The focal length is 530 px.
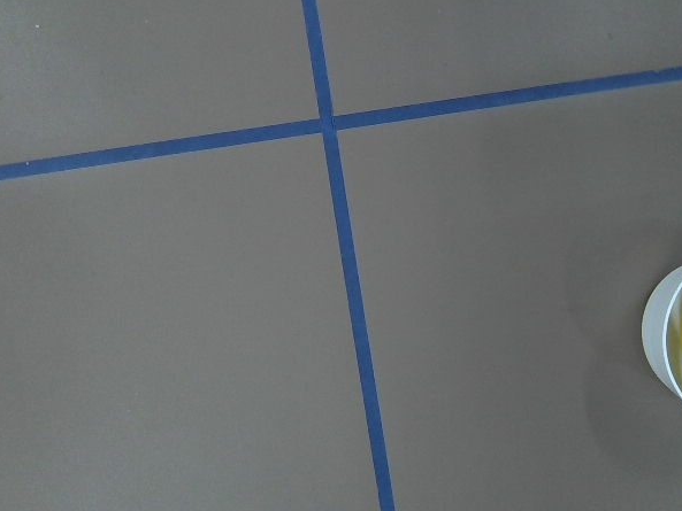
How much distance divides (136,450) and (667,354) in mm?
362

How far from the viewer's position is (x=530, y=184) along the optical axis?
1.220ft

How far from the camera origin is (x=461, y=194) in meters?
0.371

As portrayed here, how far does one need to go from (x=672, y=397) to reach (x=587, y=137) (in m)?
0.193

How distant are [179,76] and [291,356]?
0.683 ft

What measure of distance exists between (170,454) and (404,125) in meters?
0.279

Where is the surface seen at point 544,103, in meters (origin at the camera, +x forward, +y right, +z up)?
(0.372, 0.142, 0.106)

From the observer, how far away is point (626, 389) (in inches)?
14.65

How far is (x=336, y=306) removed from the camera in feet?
1.214

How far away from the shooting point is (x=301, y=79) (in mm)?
370

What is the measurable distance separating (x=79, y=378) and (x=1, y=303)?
0.074 m

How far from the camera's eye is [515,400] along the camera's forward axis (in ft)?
1.219

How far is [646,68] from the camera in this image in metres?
0.373

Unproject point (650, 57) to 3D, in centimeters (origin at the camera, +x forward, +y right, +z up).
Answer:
(37.3, 21.8, 14.0)

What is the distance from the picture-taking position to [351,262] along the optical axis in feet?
1.215

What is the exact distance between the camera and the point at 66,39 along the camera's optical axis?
1.206ft

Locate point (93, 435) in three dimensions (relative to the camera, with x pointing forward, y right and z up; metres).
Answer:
(0.367, -0.170, -0.124)

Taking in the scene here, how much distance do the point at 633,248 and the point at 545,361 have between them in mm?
100
